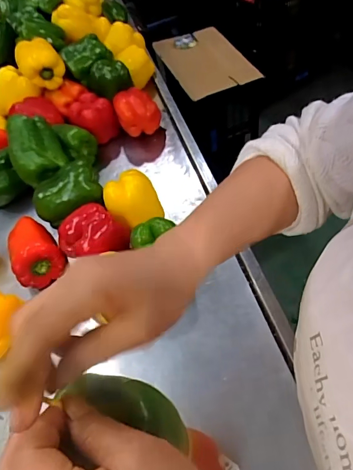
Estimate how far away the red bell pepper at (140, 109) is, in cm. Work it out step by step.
Endpoints: (130, 88), (148, 135)
Physical size ≈ 10.7 cm
Apparent size = sqrt((148 - 130)^2 + (135 - 88)^2) = 50 px
Focal length ≈ 380 px
Distance from the camera = focal length * physical size / apparent size = 380 * 10.7 / 50 = 81.3 cm
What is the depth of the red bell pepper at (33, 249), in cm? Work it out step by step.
Endpoints: (14, 225), (54, 282)
Physical size ≈ 11.4 cm
Apparent size = sqrt((54 - 14)^2 + (282 - 225)^2) = 70 px
Distance from the camera = focal length * physical size / apparent size = 380 * 11.4 / 70 = 61.9 cm
